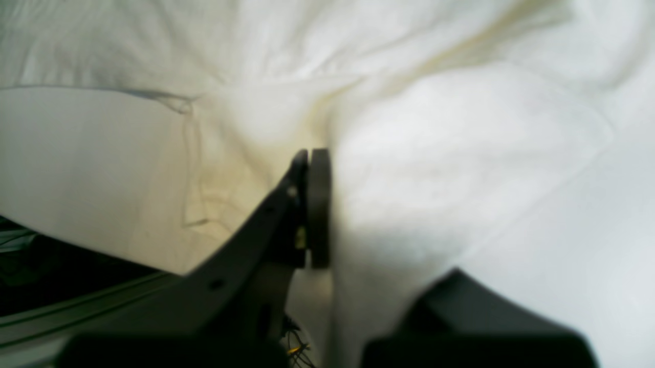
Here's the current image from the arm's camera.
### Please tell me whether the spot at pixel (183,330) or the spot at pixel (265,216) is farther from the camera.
spot at pixel (265,216)

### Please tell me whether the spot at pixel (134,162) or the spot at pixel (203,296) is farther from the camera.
spot at pixel (134,162)

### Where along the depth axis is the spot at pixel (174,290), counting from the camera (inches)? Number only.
3.0

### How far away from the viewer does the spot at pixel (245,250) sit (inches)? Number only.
3.6

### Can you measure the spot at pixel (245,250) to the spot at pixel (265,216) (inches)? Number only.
0.8

